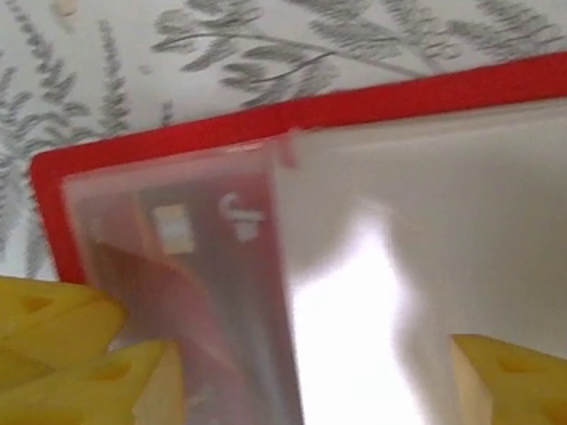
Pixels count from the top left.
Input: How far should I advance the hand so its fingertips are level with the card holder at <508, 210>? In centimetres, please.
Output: roughly 1.4 centimeters
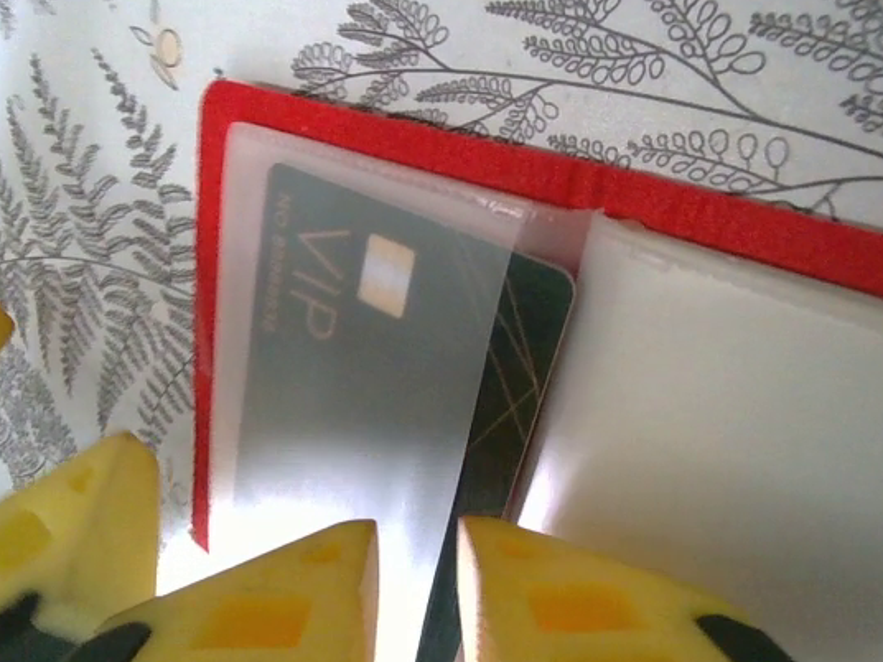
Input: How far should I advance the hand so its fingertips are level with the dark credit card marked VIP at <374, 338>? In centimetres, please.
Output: roughly 2.2 centimeters
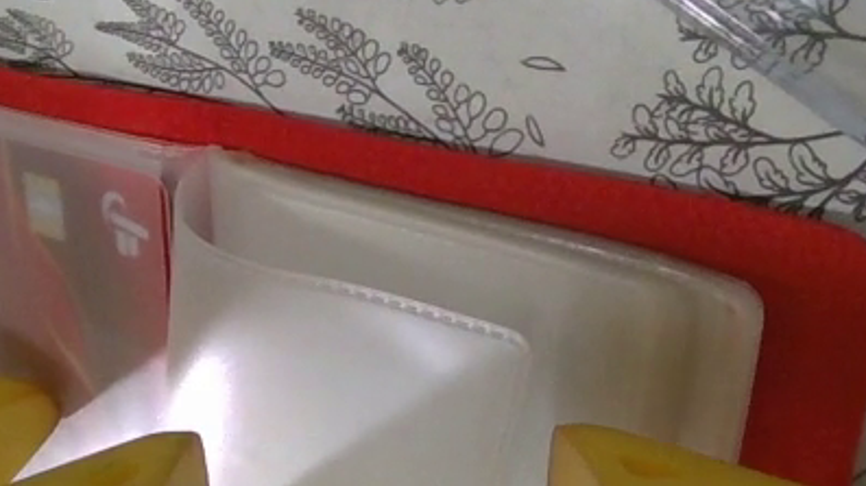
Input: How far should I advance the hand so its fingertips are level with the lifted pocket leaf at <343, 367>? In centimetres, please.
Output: roughly 2.2 centimeters
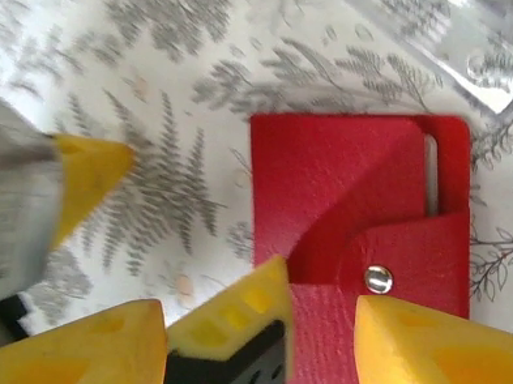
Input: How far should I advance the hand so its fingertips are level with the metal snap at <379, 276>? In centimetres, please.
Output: roughly 6.4 centimeters
